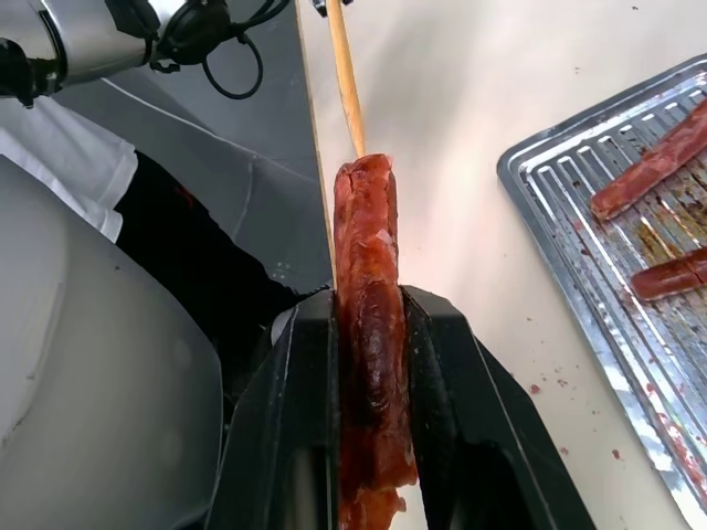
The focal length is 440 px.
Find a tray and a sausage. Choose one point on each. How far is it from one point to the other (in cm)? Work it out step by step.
Tray: pixel (649, 347), depth ≈ 20.8 cm
Sausage: pixel (686, 140), depth ≈ 22.0 cm
Difference in the image plane ≈ 10.7 cm
Depth difference = 22.0 - 20.8 = 1.2 cm
Straight-line distance = √(difference in the image plane² + depth difference²) = √(10.7² + 1.2²) = 10.8 cm
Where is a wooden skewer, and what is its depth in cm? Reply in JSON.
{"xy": [339, 35], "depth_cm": 15.6}
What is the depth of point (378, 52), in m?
0.42
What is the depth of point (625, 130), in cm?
25.0
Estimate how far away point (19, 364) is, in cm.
17.9
